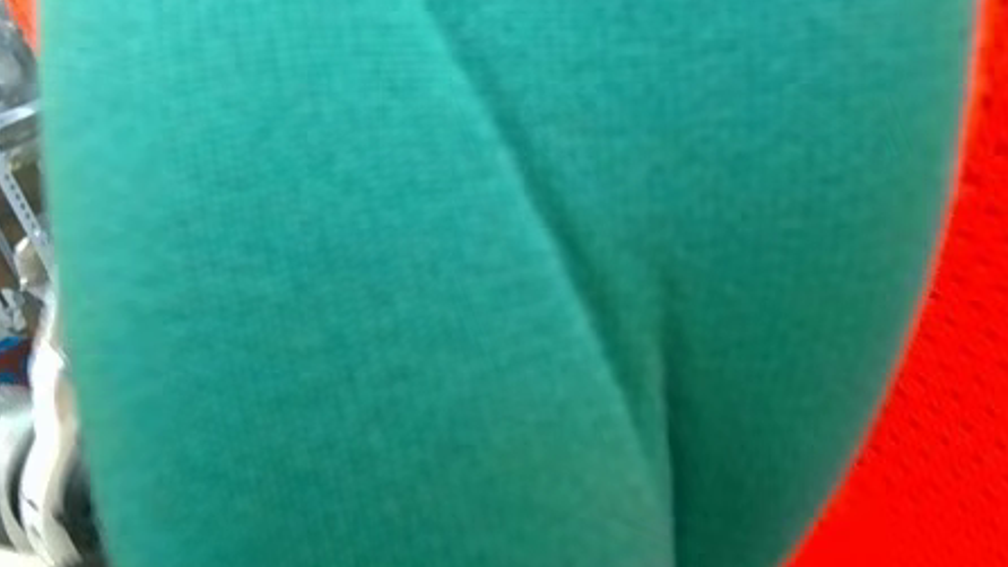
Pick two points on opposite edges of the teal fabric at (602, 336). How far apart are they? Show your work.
True size ≈ 5.5 cm
Edges: (68, 336), (905, 336)
Size in pixels = 905 - 68 = 837 px
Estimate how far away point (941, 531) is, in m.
0.148
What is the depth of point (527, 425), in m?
0.051
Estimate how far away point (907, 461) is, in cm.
14.5
